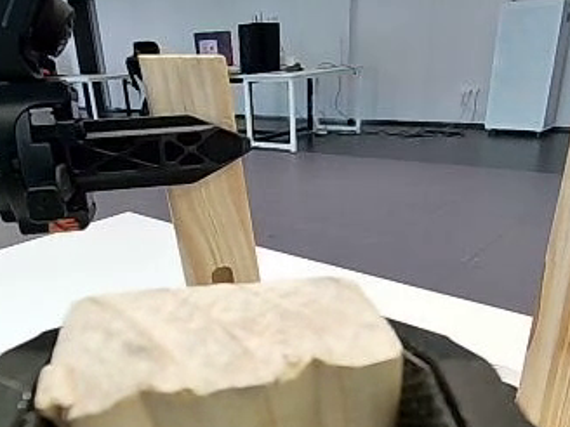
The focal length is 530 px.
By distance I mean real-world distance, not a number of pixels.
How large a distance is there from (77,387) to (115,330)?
11mm

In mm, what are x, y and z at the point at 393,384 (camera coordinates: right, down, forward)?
(15, 23, 70)

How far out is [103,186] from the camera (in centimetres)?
21.8

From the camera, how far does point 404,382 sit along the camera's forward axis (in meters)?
0.07

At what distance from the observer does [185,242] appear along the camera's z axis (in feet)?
0.75

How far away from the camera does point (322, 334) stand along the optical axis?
0.234ft

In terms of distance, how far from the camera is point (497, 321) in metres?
0.49

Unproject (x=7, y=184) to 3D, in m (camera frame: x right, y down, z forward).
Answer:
(-0.115, -0.012, 0.215)

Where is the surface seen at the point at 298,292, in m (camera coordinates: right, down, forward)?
(0.002, 0.012, 0.081)

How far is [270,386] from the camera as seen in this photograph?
0.06 m

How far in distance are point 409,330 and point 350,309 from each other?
0.01 meters

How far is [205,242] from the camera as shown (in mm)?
230

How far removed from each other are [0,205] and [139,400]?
0.19 m

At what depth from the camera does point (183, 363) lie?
0.07 m

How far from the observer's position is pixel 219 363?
66mm

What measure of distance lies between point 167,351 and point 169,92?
17.3 centimetres
